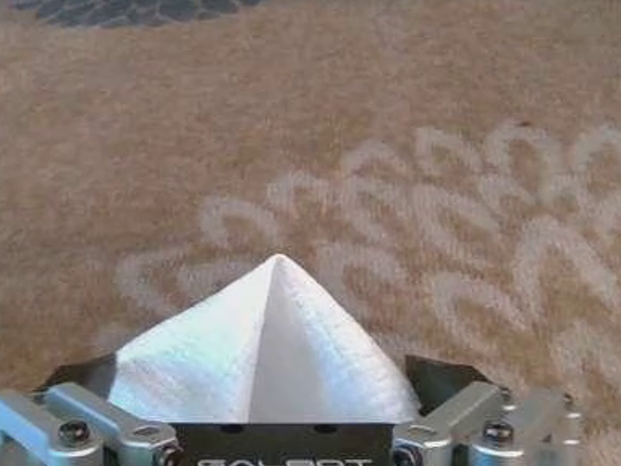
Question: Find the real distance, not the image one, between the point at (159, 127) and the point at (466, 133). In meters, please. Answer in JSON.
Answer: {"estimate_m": 0.190}

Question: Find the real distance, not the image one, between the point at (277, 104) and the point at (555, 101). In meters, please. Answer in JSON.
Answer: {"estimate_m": 0.171}

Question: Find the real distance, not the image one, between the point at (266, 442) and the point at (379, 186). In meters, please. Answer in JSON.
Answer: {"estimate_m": 0.235}

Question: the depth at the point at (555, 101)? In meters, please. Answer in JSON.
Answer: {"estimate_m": 0.404}

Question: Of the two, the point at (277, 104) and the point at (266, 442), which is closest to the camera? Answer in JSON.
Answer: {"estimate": "point at (266, 442)"}

